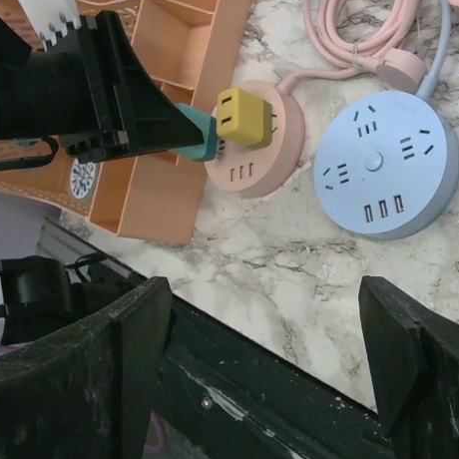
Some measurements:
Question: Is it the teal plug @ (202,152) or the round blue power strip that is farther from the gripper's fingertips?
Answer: the teal plug

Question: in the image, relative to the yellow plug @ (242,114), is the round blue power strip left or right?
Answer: right

